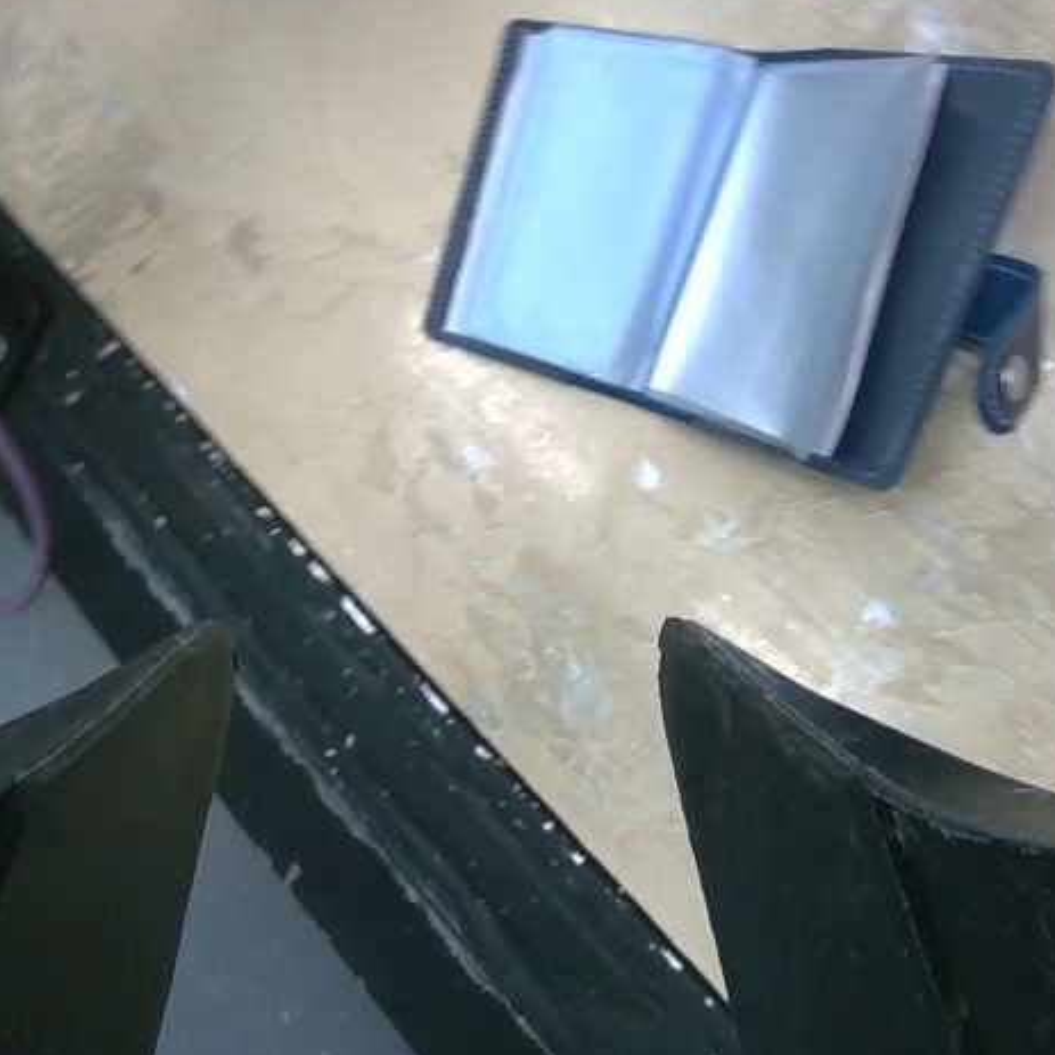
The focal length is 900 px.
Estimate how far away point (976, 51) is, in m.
0.224
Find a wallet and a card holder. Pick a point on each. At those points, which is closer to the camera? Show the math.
Wallet: pixel (732, 240), depth ≈ 24.4 cm
Card holder: pixel (949, 297), depth ≈ 21.2 cm
Compare the depths: 21.2 < 24.4
Closer: card holder
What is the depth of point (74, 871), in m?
0.088
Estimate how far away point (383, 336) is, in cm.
32.1
